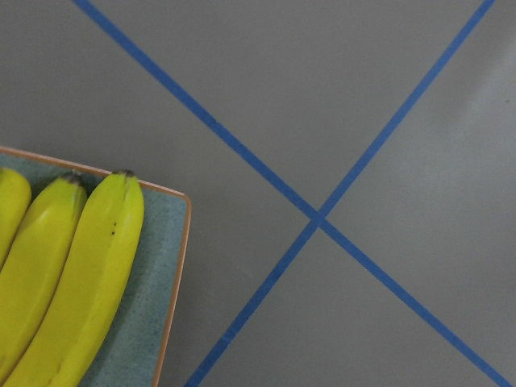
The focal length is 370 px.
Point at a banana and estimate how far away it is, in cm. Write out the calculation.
Location: (63, 348)
Edges: (61, 277), (119, 302)
Apparent span = sqrt((119 - 61)^2 + (302 - 277)^2) = 63 px
Physical span: about 4.1 cm
Depth = focal length * physical span / apparent span = 370 * 4.1 / 63 = 24.1 cm
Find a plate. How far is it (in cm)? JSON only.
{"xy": [131, 354], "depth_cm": 27.1}
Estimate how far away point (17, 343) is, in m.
0.241
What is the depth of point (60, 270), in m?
0.248
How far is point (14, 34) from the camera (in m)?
0.308
